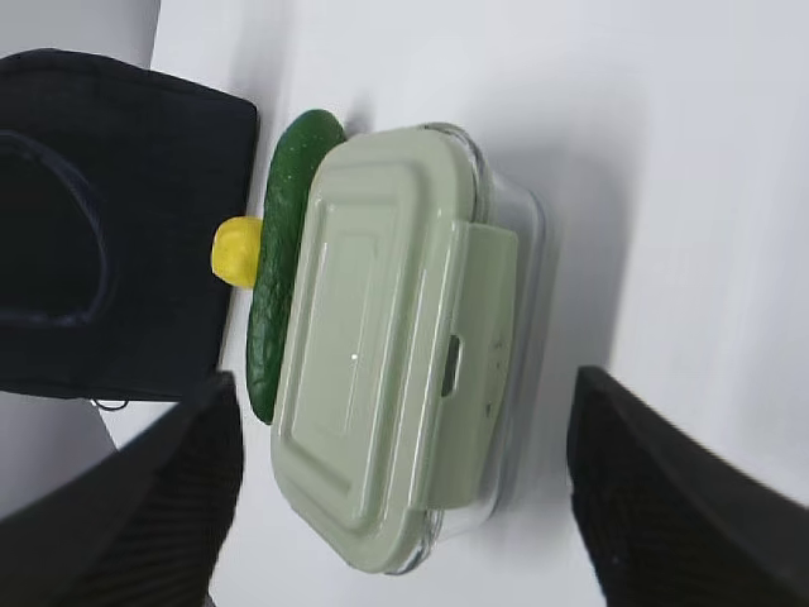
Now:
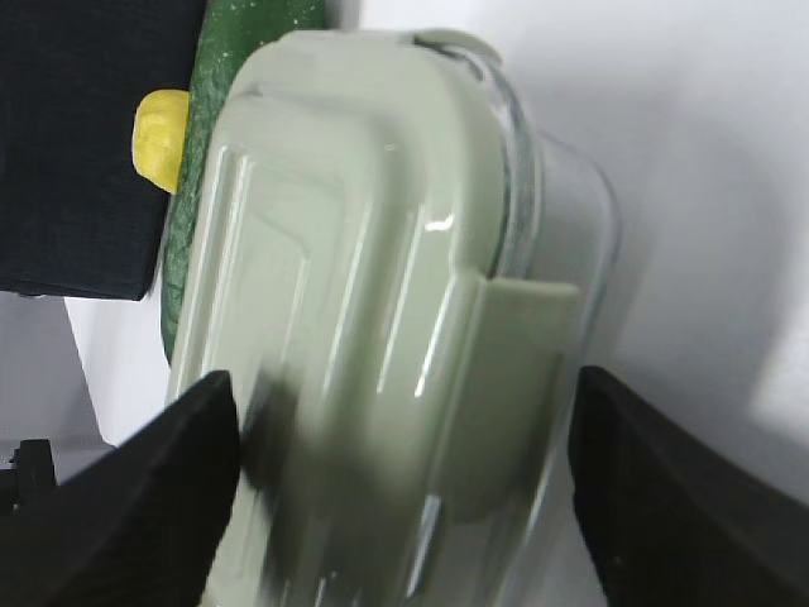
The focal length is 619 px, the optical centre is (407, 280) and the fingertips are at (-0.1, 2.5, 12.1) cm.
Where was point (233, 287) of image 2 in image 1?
[328, 274]
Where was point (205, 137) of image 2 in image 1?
[278, 229]
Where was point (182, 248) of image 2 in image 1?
[264, 308]
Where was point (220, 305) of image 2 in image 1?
[319, 282]
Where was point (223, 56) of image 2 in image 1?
[287, 178]
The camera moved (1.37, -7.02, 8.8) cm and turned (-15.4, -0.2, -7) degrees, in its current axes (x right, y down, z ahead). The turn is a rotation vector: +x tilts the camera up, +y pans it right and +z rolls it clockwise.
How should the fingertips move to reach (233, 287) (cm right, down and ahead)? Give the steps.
Same point in image 1: (328, 274)
Lens distortion: small
Without the rotation = (328, 274) rotated by (15.4, 0.2, 7) degrees = (339, 93)
Parallax in y = 93 - 287 = -194 px
Pixels from centre = 93 - 280 = -187 px
Depth = (focal length * move down - pixels from centre * move ahead) / parallax = (619 * (-7.02) - (-187) * 8.8) / (-194) = (-4345.38 - (-1645.6)) / (-194) = -2699.78 / (-194) = 13.9 cm
Right of the camera = (x - centre x) * depth / focal length = (233 - 407) * 13.9 / 619 = -3.9 cm
Down from the camera = (y - centre y) * depth / focal length = (287 - 280) * 13.9 / 619 = 0.2 cm
Offset = (right, down, depth) - fingertips = (-3.9, 0.2, 13.9) - (-0.1, 2.5, 12.1) = (-3.8, -2.3, 1.8) cm
Between the fingers? no
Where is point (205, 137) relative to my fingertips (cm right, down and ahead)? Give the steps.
Same point in image 1: (278, 229)
Lens distortion: small
Without the rotation = (278, 229) rotated by (15.4, 0.2, 7) degrees = (290, 37)
Parallax in y = 37 - 137 = -100 px
Pixels from centre = 37 - 280 = -243 px
Depth = (focal length * move down - pixels from centre * move ahead) / parallax = (619 * (-7.02) - (-243) * 8.8) / (-100) = (-4345.38 - (-2138.4)) / (-100) = -2206.98 / (-100) = 22.1 cm
Right of the camera = (x - centre x) * depth / focal length = (205 - 407) * 22.1 / 619 = -7.2 cm
Down from the camera = (y - centre y) * depth / focal length = (137 - 280) * 22.1 / 619 = -5.1 cm
Offset = (right, down, depth) - fingertips = (-7.2, -5.1, 22.1) - (-0.1, 2.5, 12.1) = (-7.1, -7.6, 10.0) cm
Between the fingers? no
